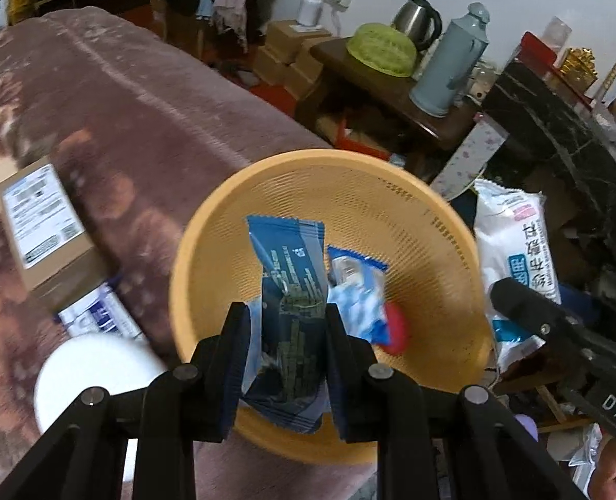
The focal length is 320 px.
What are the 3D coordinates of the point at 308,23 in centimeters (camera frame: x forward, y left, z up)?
(122.5, -1.7, 106.0)

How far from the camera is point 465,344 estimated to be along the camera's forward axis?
259mm

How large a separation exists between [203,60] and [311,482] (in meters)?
1.713

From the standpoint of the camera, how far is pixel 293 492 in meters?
0.243

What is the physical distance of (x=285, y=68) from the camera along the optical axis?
1.288 m

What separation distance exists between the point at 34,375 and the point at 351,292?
34.6cm

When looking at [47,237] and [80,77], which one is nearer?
[47,237]

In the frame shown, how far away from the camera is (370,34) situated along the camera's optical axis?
84.9 centimetres

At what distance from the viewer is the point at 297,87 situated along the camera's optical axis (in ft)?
4.327

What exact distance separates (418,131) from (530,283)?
0.778 meters

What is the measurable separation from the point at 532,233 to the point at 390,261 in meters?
0.231

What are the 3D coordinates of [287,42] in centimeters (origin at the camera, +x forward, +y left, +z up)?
(117.9, 8.0, 90.3)

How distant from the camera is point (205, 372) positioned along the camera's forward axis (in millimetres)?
80

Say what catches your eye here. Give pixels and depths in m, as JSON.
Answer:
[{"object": "blue packet", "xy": [290, 281], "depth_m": 0.106}, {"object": "basket", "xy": [393, 209], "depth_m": 0.331}, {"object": "white tub", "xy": [95, 374], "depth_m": 0.147}, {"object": "bed", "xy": [167, 96], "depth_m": 0.425}]

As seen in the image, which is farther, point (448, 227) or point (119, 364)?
point (448, 227)

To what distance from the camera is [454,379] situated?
0.241 metres

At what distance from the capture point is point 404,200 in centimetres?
32.1

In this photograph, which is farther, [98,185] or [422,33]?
[422,33]
